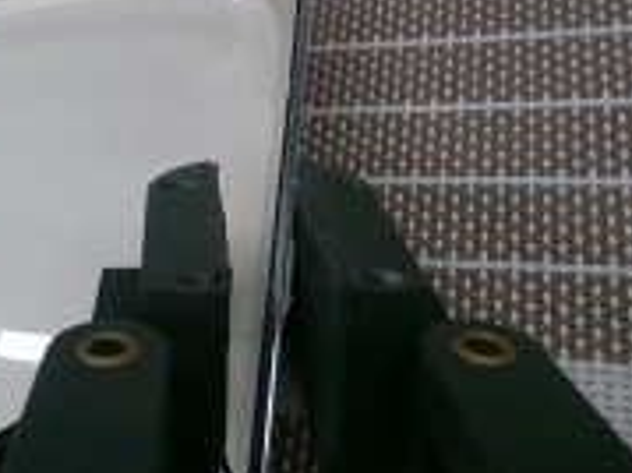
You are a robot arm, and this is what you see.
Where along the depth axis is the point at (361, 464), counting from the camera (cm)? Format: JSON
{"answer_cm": 7.7}
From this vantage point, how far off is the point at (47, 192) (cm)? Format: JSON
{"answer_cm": 12.1}
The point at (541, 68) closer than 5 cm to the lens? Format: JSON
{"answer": false}
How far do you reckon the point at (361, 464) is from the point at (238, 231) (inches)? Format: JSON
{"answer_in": 1.4}
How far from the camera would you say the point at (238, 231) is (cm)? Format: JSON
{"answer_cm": 10.2}
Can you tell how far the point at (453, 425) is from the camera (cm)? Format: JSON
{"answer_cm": 6.4}
